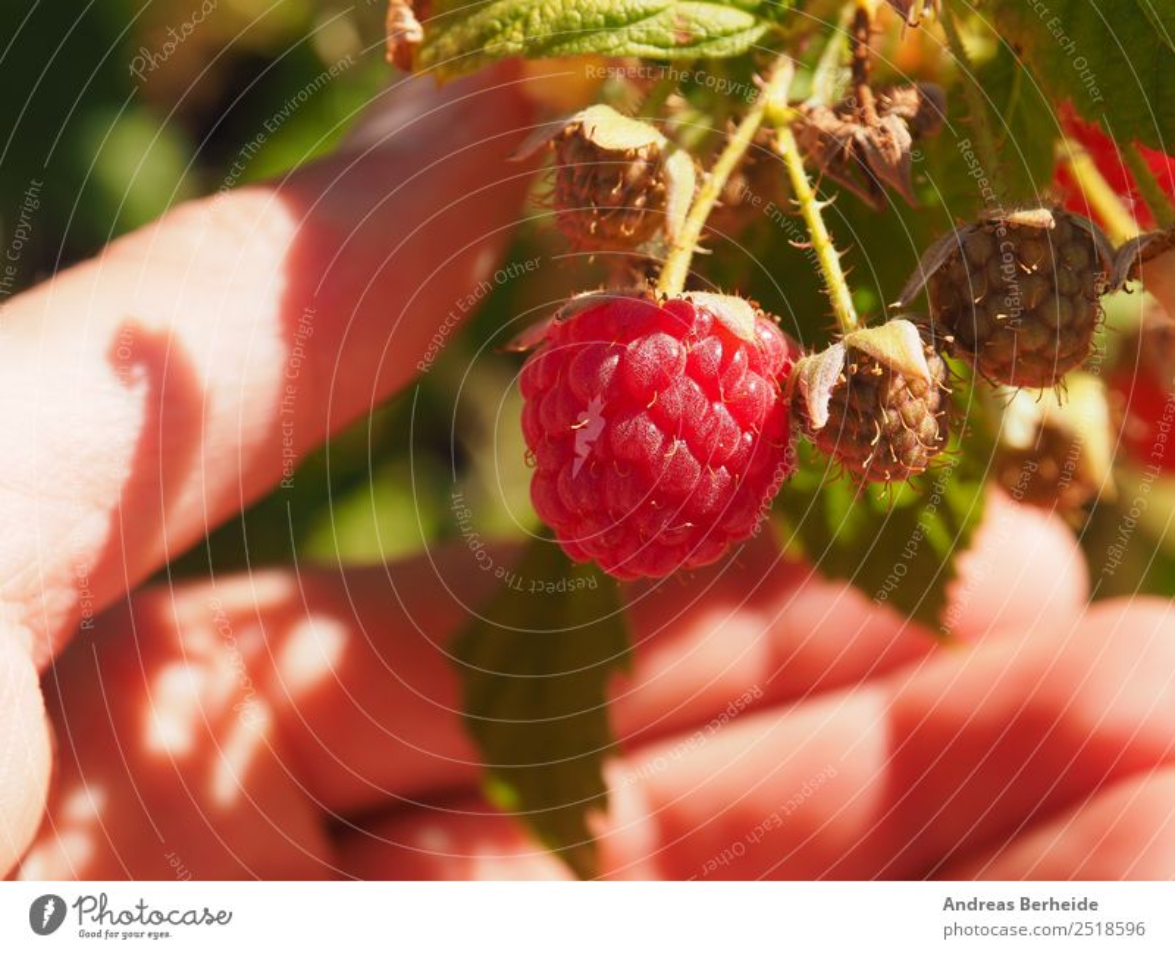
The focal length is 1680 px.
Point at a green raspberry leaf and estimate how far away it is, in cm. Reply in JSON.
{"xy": [547, 695], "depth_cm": 15.2}
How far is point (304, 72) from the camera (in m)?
0.17
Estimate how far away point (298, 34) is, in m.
0.16
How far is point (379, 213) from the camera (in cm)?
14.3
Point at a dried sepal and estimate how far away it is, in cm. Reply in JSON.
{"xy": [871, 140], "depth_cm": 11.3}
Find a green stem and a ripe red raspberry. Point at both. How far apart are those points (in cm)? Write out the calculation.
Green stem: at (718, 179), depth ≈ 11.0 cm
Ripe red raspberry: at (657, 428), depth ≈ 10.7 cm
Offset in the image plane ≈ 1.7 cm
Depth offset = 11.0 - 10.7 = 0.3 cm
Straight-line distance = √(offset in the image plane² + depth offset²) = √(1.7² + 0.3²) = 1.7 cm
